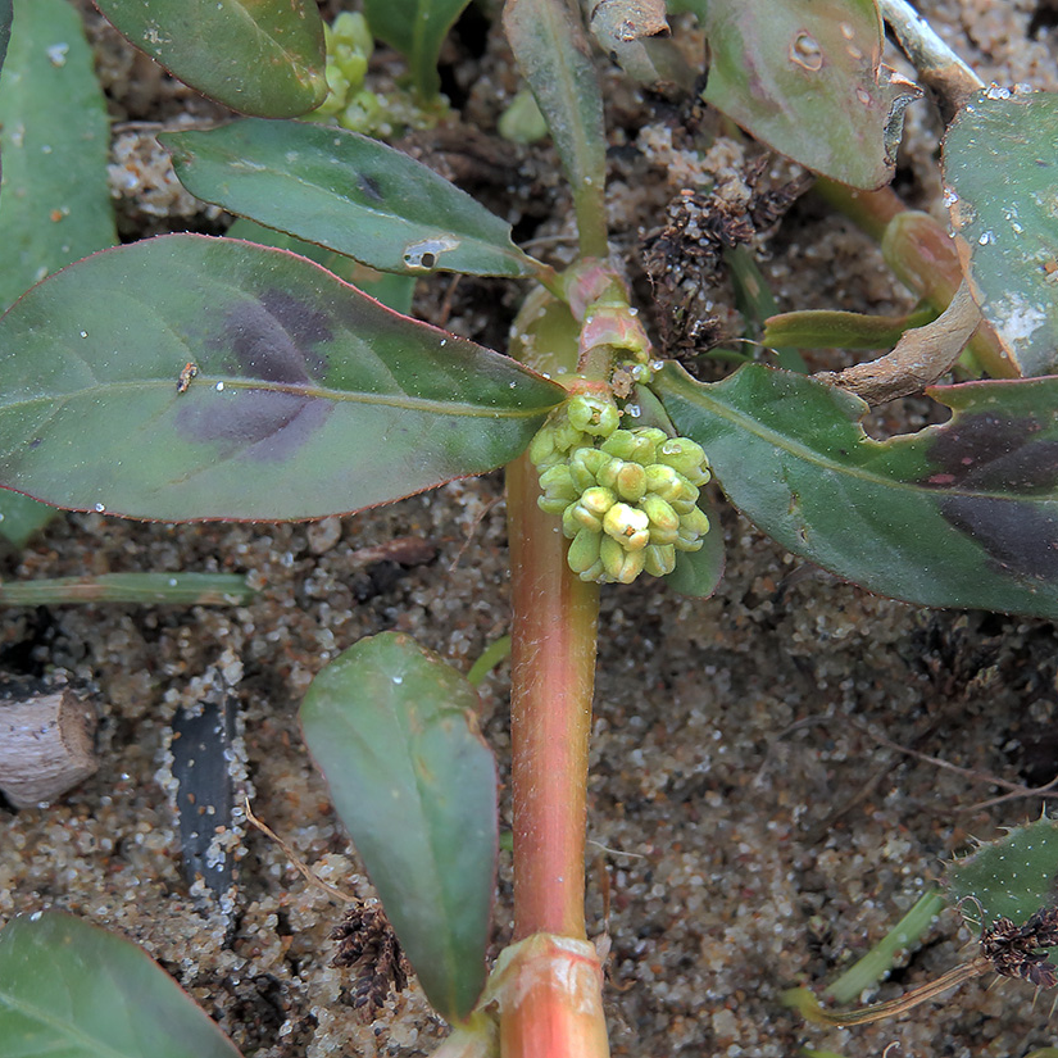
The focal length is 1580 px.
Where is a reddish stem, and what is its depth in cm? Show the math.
Position in the image: (549, 716)
Opposite edges: (525, 457), (554, 931)
Size in pixels = sqrt((554 - 525)**2 + (931 - 457)**2) = 475 px
Physical size ~ 3.0 cm
Depth = focal length * physical size / size in pixels = 1580 * 3.0 / 475 = 10.0 cm
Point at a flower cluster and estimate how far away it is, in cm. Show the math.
Position in the image: (618, 491)
Opposite edges: (555, 411), (673, 562)
Size in pixels = sqrt((673 - 555)**2 + (562 - 411)**2) = 192 px
Physical size ~ 1.1 cm
Depth = focal length * physical size / size in pixels = 1580 * 1.1 / 192 = 9.1 cm
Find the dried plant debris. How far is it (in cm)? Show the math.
Position in the image: (209, 794)
Opposite edges: (216, 671), (227, 918)
Size in pixels = sqrt((227 - 216)**2 + (918 - 671)**2) = 247 px
Physical size ~ 1.8 cm
Depth = focal length * physical size / size in pixels = 1580 * 1.8 / 247 = 11.5 cm
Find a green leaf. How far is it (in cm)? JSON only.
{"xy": [245, 399], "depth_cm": 9.6}
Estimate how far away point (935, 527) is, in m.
0.097
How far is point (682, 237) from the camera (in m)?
0.112
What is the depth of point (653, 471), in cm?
9.4
